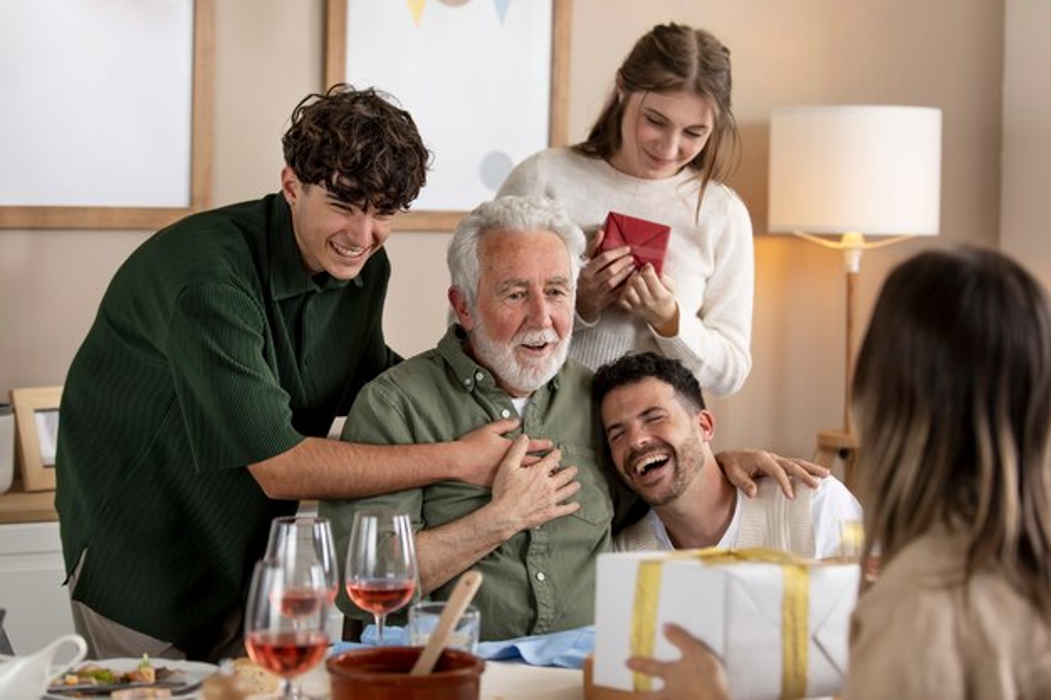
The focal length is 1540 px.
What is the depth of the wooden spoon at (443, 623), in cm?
166.9
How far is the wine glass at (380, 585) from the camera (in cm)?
195.3
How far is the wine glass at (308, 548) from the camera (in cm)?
185.4
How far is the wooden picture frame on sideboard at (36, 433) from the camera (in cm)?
375.6
